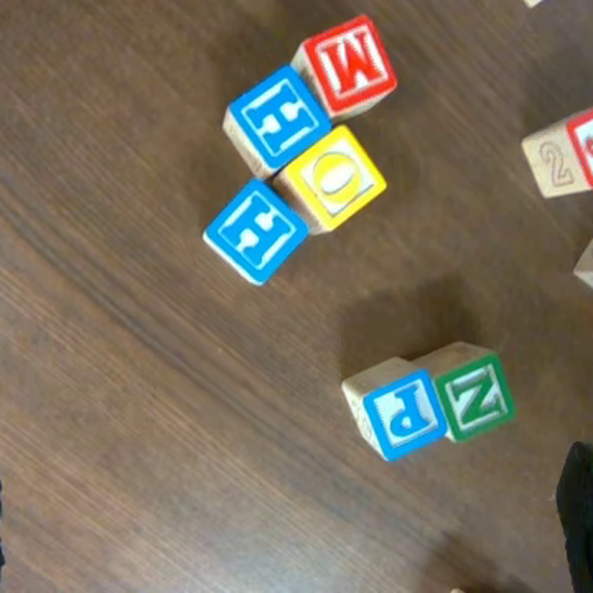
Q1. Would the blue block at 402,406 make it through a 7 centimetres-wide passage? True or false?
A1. True

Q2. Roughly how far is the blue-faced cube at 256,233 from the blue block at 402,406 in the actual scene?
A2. 9.1 centimetres

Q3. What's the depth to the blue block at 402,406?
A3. 21.6 centimetres

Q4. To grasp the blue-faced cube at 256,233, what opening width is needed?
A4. 3.0 centimetres

